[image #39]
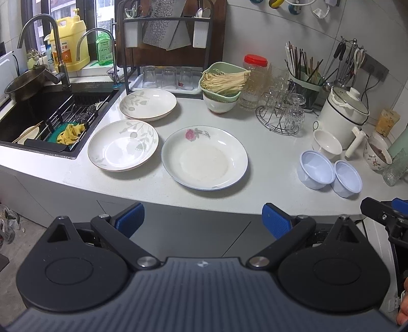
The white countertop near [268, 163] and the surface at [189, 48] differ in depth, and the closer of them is the white countertop near [268, 163].
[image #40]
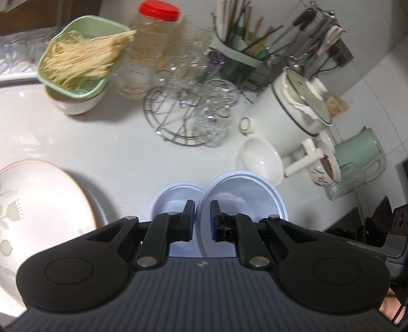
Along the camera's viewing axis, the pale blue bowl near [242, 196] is 214 mm out.
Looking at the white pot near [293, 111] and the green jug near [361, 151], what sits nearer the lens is the white pot.
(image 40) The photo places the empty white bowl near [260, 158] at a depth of 435 mm.
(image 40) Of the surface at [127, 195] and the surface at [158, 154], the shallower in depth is the surface at [127, 195].
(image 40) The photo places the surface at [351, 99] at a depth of 738 mm.
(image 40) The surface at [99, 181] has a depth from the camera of 255 mm.
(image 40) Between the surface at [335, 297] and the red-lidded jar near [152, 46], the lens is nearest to the surface at [335, 297].
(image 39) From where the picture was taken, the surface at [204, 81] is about 559 mm away.
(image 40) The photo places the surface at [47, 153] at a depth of 227 mm.
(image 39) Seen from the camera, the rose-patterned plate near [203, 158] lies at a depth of 465 mm.
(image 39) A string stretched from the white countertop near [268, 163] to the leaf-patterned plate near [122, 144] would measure 383 mm.
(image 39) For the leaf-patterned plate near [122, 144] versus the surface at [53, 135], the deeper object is the surface at [53, 135].
